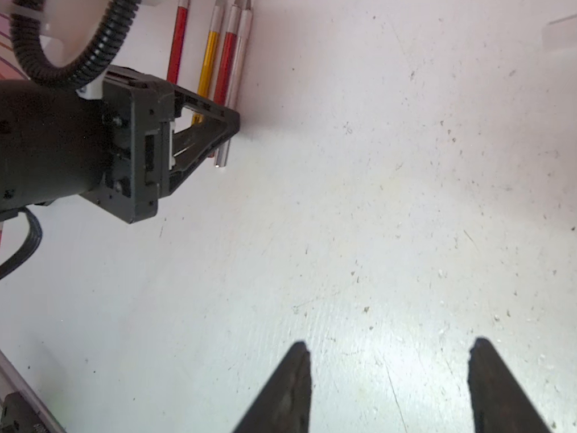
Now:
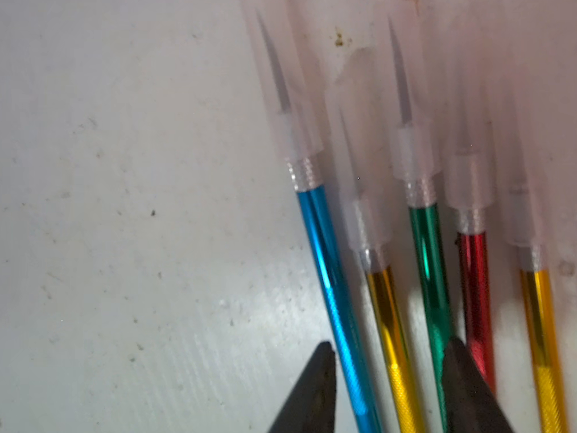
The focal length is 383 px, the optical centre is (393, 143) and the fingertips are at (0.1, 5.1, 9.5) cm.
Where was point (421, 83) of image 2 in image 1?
out of view
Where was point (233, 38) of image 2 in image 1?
out of view
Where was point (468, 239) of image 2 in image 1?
out of view
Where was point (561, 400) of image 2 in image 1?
out of view
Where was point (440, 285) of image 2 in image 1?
out of view
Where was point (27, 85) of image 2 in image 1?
[522, 114]
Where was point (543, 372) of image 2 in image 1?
out of view
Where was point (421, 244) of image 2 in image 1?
out of view
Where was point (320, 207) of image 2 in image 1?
out of view
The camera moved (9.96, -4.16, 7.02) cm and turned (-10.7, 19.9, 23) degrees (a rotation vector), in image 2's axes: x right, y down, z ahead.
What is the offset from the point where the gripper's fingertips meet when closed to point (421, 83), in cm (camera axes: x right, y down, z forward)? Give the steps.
Match in image 1: out of view, so can't triangulate
Depth ~ 10.3 cm
Right of the camera = (x - centre x) * depth / focal length = (421 - 393) * 10.3 / 383 = 0.8 cm
Down from the camera = (y - centre y) * depth / focal length = (83 - 143) * 10.3 / 383 = -1.6 cm
From the fingertips = (right, down, depth) - fingertips = (0.8, -1.6, 10.3) - (0.1, 5.1, 9.5) = (0.7, -6.7, 0.8) cm
Between the fingers? no
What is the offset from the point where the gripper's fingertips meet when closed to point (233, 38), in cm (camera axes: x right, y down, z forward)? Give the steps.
Match in image 1: out of view, so can't triangulate
Depth ~ 10.9 cm
Right of the camera ~ -4.5 cm
Down from the camera ~ -2.8 cm
From the fingertips = (right, down, depth) - fingertips = (-4.5, -2.8, 10.9) - (0.1, 5.1, 9.5) = (-4.6, -7.9, 1.4) cm
Between the fingers? no
